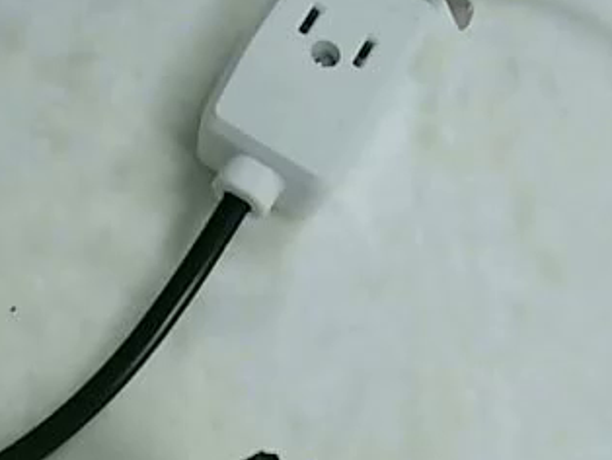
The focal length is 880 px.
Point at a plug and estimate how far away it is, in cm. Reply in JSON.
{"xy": [299, 104], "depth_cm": 16.0}
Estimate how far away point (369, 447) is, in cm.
16.8
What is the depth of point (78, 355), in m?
0.158
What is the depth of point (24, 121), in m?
0.167
